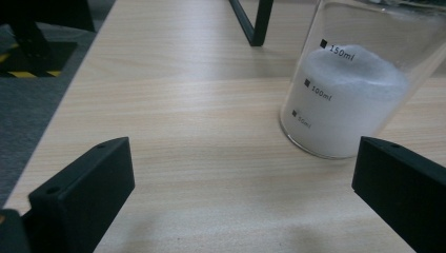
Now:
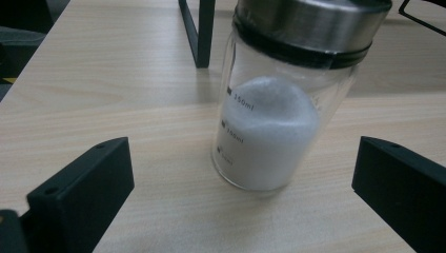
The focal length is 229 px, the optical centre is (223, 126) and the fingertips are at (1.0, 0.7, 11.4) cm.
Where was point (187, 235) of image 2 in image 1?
[252, 195]
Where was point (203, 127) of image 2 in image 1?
[266, 98]
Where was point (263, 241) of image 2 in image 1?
[327, 207]
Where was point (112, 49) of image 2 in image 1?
[167, 29]
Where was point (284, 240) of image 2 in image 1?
[349, 207]
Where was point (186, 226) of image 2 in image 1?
[252, 186]
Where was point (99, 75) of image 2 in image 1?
[158, 51]
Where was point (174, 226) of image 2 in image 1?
[237, 185]
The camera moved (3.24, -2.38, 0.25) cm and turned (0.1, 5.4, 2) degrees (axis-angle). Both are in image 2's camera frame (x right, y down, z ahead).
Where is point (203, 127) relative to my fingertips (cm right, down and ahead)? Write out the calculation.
Same point in image 1: (266, 98)
Lens distortion: small
With the camera's turn undone = (266, 98) rotated by (-0.1, -5.4, -2) degrees = (243, 98)
Disparity in x = 243 − 203 = 40 px
Pixels from centre = 243 − 223 = 20 px
Depth = (focal length × move right − pixels from centre × move ahead) ÷ disparity = (229 × 3.24 − 20 × 0.25) ÷ 40 = (741.96 − 5) ÷ 40 = 736.96 ÷ 40 = 18.4 cm
Right of the camera = (x − centre x) × depth ÷ focal length = (203 − 223) × 18.4 ÷ 229 = -1.6 cm
Down from the camera = (y − centre y) × depth ÷ focal length = (127 − 126) × 18.4 ÷ 229 = 0.1 cm
From the fingertips = (right, down, depth) − fingertips = (-1.6, 0.1, 18.4) − (1.0, 0.7, 11.4) = (-2.6, -0.6, 7.0) cm
Would closing now pinch that exact spot? no
